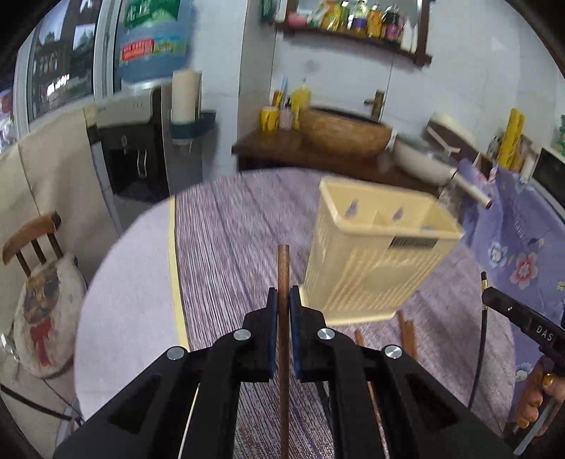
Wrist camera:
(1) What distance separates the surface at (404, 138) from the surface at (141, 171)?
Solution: approx. 0.978 meters
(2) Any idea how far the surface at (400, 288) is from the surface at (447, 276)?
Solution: approx. 0.228 meters
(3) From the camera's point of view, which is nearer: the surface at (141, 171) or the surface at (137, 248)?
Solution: the surface at (137, 248)
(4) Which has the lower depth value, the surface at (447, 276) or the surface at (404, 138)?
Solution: the surface at (447, 276)
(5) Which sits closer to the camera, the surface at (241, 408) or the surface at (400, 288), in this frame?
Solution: the surface at (241, 408)
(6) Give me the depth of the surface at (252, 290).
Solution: approx. 0.277 meters
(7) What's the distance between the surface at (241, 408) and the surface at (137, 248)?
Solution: approx. 0.284 meters
